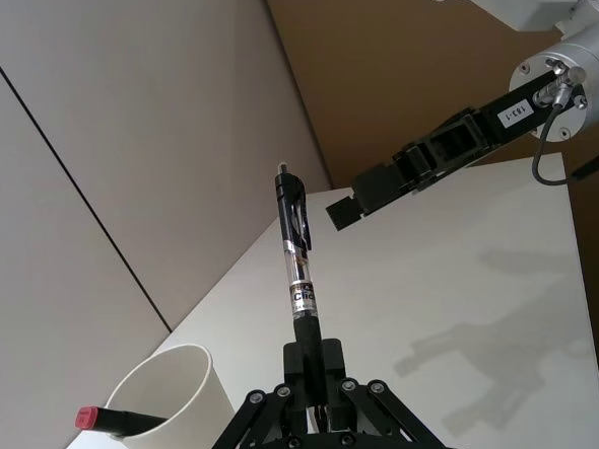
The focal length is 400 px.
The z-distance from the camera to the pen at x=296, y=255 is 19 centimetres.
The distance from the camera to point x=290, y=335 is 49 centimetres.
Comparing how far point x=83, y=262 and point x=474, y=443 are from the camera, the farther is point x=83, y=262.
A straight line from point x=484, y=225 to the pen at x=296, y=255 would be 48 centimetres long.
